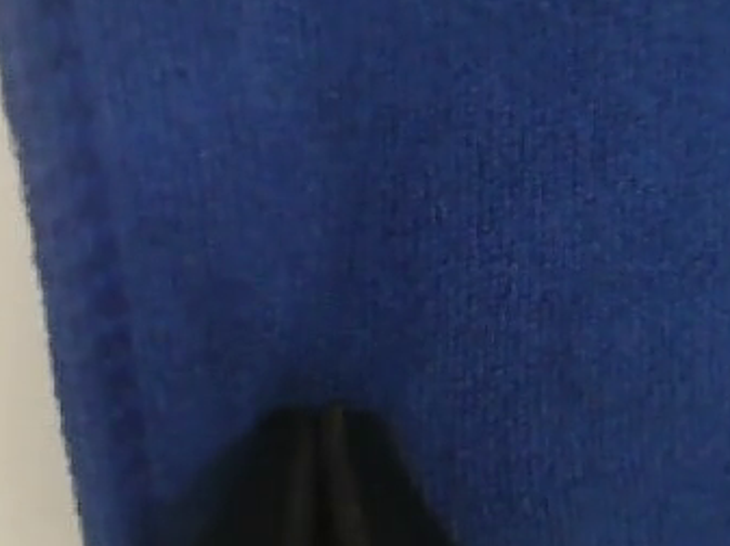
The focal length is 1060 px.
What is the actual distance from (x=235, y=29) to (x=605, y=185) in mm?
47

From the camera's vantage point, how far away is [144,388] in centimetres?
11.2

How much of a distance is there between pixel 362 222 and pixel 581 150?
0.03 meters

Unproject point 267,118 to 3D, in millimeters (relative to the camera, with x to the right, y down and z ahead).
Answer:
(-10, -16, 110)

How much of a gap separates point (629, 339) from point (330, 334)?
0.04 m

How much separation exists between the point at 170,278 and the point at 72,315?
0.01 meters

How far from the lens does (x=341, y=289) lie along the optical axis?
4.61 inches

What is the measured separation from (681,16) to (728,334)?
0.04m

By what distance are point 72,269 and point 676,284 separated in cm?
7.0

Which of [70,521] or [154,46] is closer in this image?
[154,46]

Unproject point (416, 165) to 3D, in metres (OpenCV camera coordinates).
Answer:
(0.006, -0.012, 0.116)

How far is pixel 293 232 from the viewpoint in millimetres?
114

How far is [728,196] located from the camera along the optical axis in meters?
0.13

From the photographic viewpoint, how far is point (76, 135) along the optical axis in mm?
104

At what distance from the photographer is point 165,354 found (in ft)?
0.37

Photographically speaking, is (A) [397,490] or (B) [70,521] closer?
(A) [397,490]

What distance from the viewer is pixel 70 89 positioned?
4.06 inches

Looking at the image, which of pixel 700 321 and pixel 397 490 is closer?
pixel 397 490

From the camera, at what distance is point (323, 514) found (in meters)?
0.09

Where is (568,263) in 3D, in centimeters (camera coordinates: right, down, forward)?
(2.3, -0.1, 12.5)

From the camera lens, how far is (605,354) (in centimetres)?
12.9
